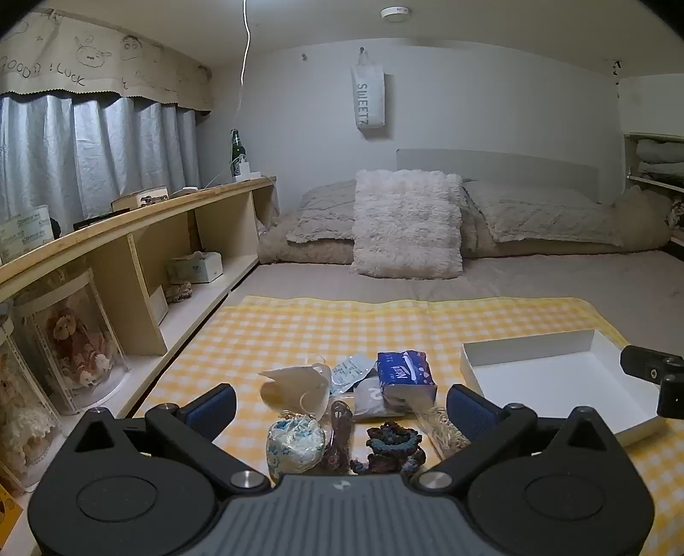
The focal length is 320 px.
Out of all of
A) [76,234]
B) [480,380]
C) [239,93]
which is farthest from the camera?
[239,93]

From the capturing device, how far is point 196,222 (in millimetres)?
1133

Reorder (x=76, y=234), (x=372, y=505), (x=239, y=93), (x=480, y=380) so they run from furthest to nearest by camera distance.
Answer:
(x=239, y=93), (x=480, y=380), (x=76, y=234), (x=372, y=505)

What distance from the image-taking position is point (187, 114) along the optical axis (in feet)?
3.538

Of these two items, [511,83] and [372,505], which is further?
[511,83]

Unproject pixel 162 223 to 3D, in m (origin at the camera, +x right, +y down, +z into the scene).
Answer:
(-0.586, -0.283, 0.901)

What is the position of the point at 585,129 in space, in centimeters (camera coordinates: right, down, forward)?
(127.8, -94.4, 109.9)

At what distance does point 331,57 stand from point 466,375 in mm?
1414

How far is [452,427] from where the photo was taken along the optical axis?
382 mm

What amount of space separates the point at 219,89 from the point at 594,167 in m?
1.967

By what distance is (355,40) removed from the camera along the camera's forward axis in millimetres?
1066

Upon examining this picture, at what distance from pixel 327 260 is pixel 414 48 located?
1.086 metres

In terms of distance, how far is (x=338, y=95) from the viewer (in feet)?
3.919

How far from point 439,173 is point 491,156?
529mm

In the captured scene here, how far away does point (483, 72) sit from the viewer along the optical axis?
1.075m

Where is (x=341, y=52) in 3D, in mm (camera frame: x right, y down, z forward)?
(1, -1161, 1097)

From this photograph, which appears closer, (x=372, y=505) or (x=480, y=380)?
(x=372, y=505)

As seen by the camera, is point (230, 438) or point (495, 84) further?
point (495, 84)

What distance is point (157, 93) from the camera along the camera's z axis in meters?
0.828

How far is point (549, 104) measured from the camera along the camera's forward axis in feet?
3.560

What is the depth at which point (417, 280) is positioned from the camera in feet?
3.121

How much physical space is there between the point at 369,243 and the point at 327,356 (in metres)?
0.507

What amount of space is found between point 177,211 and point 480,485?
2.404 feet
